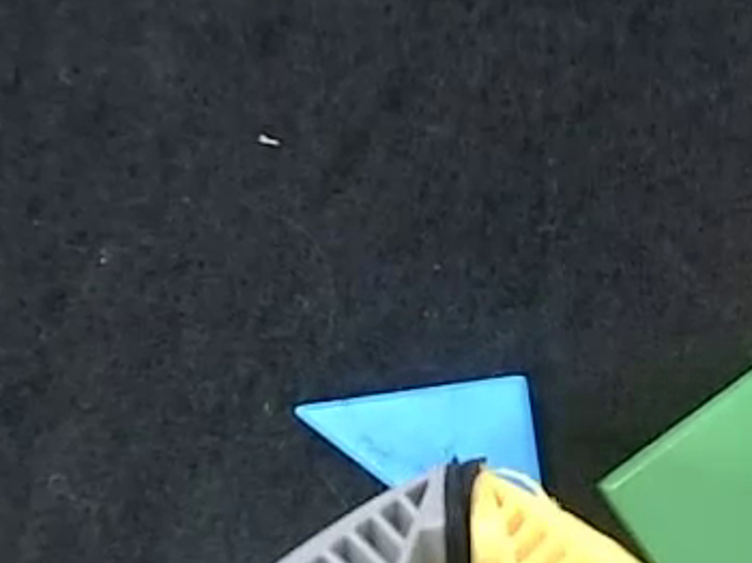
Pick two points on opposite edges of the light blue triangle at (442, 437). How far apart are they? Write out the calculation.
True size ≈ 2.8 cm
Edges: (343, 451), (533, 426)
Size in the image = √((533 − 343)² + (451 − 426)²) = 192 px
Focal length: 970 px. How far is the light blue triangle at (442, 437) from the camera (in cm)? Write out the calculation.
Distance from the camera = focal length × true size / size in the image = 970 × 2.8 / 192 = 14.1 cm
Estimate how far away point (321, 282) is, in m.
0.15
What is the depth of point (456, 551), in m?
0.12
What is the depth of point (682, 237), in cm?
15.3
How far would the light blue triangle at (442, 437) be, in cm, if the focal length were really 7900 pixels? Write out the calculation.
Distance from the camera = focal length × true size / size in the image = 7900 × 2.8 / 192 = 115.2 cm
